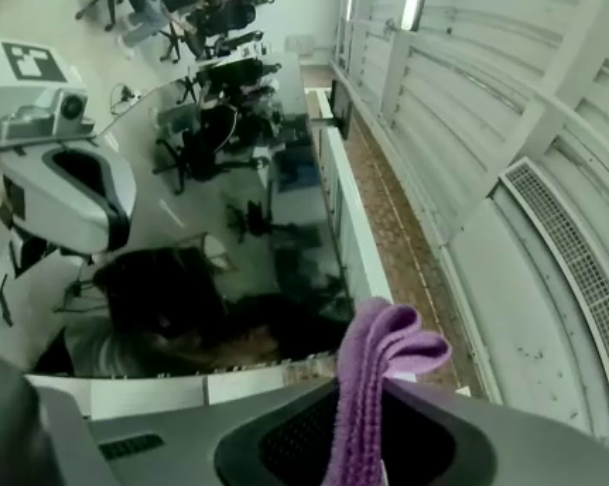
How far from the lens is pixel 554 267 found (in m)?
0.47

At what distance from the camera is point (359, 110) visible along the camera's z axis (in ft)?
9.03

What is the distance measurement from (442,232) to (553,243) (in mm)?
803

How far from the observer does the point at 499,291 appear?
73.0 cm

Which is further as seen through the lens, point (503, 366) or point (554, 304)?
point (503, 366)

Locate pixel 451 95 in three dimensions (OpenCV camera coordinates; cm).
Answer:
(109.7, -127.6, 133.5)

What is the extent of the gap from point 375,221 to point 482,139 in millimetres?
977

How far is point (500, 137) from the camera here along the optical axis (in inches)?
36.46

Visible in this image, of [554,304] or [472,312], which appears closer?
[554,304]

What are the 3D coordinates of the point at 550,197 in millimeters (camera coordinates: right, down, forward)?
(971, -247, 516)

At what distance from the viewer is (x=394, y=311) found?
0.340 feet

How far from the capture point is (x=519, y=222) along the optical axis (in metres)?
0.66

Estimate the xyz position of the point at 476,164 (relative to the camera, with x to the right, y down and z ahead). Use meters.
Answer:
(1.170, -0.615, 1.181)

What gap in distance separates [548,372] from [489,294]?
1.581 feet

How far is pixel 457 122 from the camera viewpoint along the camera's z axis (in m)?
1.33

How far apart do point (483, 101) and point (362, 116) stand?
186.0cm

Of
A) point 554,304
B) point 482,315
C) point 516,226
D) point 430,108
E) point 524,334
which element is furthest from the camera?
point 430,108

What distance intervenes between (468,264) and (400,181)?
105.7 centimetres

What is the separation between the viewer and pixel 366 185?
5.775 feet

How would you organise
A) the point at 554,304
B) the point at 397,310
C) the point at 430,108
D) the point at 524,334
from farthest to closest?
the point at 430,108, the point at 524,334, the point at 554,304, the point at 397,310

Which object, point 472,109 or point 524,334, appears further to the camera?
point 472,109

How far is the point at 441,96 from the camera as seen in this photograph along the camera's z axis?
146.7 cm

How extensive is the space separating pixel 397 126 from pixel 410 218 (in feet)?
5.25
